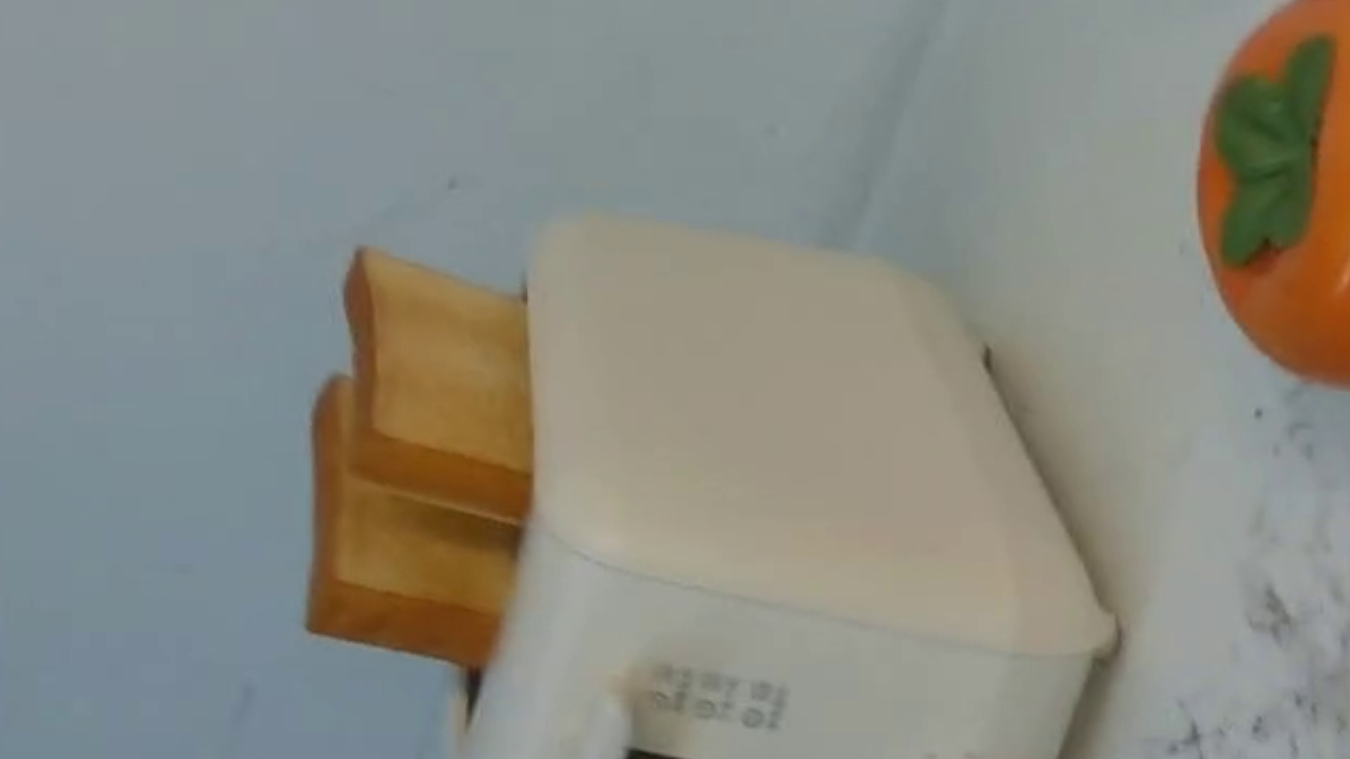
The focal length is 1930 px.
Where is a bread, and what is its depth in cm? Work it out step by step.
Position in the image: (421, 460)
Edges: (354, 390), (527, 383)
Size in the image = √((527 - 354)² + (390 - 383)²) = 173 px
Real size ≈ 5.0 cm
Distance = focal length × real size / size in the image = 1930 × 5.0 / 173 = 55.8 cm
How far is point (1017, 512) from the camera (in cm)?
55.5
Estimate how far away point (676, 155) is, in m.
0.834
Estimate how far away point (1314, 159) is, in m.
0.377
